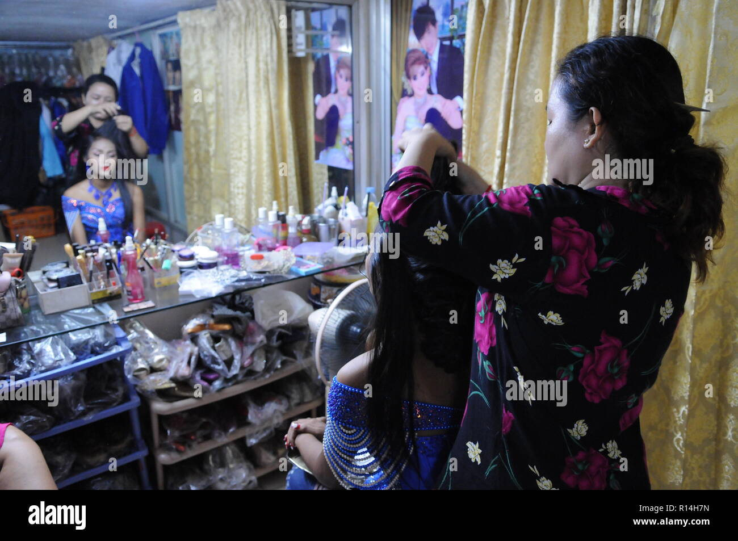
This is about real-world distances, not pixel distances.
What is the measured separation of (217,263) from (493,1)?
130 centimetres

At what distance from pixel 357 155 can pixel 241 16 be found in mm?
723

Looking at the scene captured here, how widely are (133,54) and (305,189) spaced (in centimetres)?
80

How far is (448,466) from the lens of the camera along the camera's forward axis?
1.01m

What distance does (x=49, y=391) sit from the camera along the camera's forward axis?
151cm

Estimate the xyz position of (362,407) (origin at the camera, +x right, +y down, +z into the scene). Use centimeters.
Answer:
(-1, 28, 110)

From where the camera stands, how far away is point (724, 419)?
1522 millimetres

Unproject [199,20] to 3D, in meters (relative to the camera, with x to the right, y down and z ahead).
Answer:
(-0.56, -0.82, 1.73)

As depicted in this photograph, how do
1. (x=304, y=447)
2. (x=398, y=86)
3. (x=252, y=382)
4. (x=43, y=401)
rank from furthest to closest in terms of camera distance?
(x=398, y=86)
(x=252, y=382)
(x=43, y=401)
(x=304, y=447)

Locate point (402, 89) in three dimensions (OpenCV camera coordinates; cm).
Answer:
(14, -76, 222)

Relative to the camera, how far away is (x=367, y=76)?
223 cm

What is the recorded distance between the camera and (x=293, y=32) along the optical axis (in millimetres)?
1989

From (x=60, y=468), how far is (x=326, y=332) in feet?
3.13

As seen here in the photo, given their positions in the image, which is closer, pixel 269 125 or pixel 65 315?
pixel 65 315

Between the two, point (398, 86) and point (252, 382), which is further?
point (398, 86)

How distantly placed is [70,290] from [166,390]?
445 millimetres

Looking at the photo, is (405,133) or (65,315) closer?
(405,133)

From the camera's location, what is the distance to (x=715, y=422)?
1.54 m

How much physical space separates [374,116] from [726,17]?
132 centimetres

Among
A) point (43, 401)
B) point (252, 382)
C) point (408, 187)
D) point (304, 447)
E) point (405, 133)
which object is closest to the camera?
point (408, 187)

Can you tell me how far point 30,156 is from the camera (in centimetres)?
150

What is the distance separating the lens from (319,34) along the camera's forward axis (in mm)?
2062

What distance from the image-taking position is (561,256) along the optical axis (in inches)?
29.7
